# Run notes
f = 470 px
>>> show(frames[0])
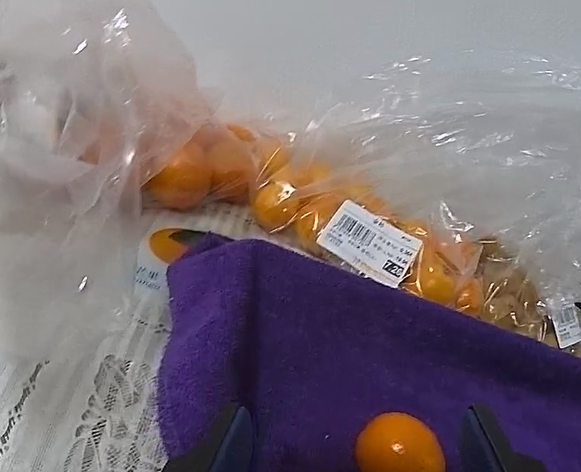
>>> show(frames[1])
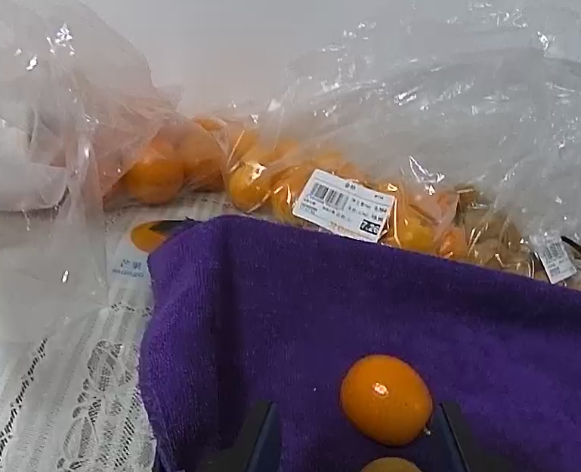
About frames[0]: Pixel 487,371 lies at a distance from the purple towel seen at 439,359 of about 3.3 centimetres.
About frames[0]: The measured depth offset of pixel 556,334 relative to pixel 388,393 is 6.9 centimetres.
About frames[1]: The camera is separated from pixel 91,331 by 18.9 centimetres.
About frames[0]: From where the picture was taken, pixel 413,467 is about 14.5 centimetres away.
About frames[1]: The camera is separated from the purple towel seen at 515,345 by 23.7 centimetres.
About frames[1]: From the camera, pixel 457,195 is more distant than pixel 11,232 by 9.1 centimetres.
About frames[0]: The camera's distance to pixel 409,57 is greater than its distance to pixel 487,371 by 9.6 centimetres.
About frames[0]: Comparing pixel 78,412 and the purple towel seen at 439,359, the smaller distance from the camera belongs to pixel 78,412.
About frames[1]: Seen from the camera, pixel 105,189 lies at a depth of 22.5 centimetres.
